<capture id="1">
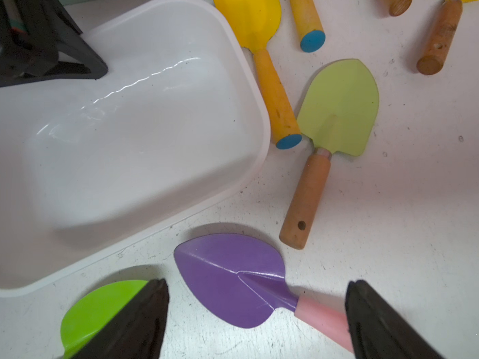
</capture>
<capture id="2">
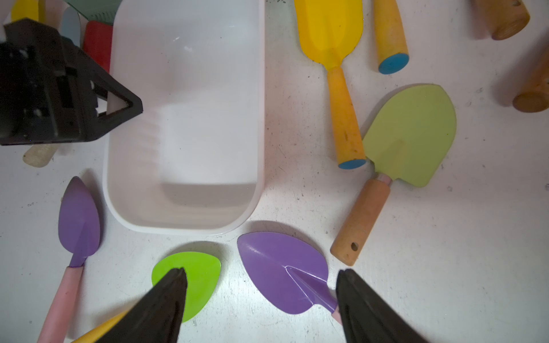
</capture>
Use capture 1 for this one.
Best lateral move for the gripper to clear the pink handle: left.
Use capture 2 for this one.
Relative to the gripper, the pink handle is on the left.
